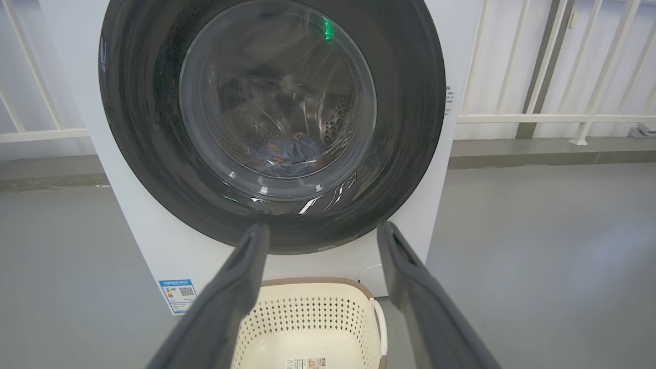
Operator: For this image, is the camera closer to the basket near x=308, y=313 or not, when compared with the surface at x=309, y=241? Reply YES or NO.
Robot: NO
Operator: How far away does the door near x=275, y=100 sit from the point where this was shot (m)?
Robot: Its depth is about 0.438m.
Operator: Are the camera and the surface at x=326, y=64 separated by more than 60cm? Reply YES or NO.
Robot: NO
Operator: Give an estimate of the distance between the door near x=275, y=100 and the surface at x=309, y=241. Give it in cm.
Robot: ~24.2cm
